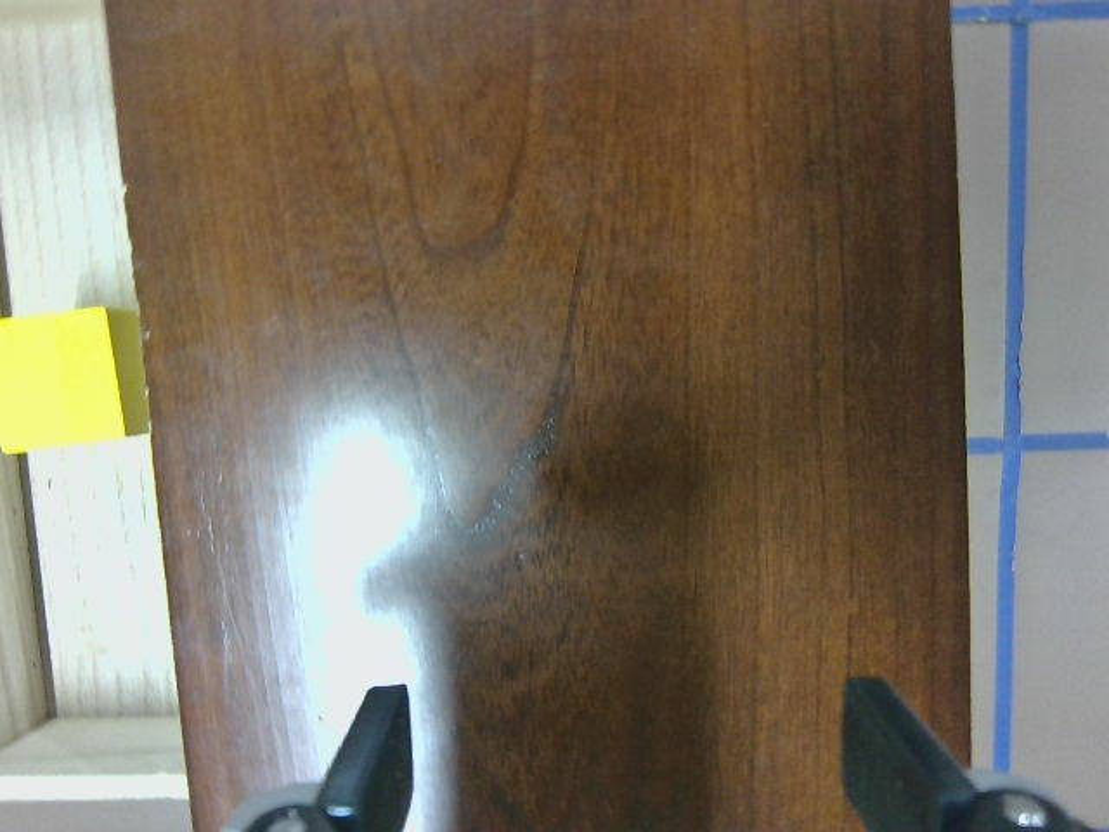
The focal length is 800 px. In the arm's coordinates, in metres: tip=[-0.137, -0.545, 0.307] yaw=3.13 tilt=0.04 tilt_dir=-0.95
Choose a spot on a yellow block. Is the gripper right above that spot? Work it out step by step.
Yellow block: at (71, 364)
Spot straight below the gripper: (605, 574)
Offset right in the image: about -0.197 m
Offset up in the image: about 0.069 m
Image right, in the arm's axes = (cos(yaw), sin(yaw)) = (cos(3.13), sin(3.13)) = (-1.000, 0.012)
Image up, in the arm's axes = (-sin(yaw), cos(yaw)) = (-0.012, -1.000)
Move = offset right * image right + offset up * image up = -0.197 * (-1.000, 0.012) + 0.069 * (-0.012, -1.000) = (0.196, -0.071) m
Goal = tip + move = (-0.137, -0.545) + (0.196, -0.071) = (0.059, -0.616) m
Length of the move = sqrt(0.196^2 + (-0.071)^2) = 0.208 m
Lined up (within 0.02 m)? 0.208 >= 0.02, so no
